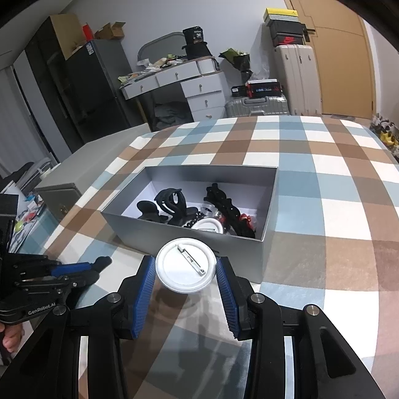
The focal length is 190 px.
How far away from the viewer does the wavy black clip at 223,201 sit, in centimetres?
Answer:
~21 cm
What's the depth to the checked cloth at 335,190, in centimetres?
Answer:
~22 cm
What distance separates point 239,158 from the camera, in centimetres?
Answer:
~34 cm
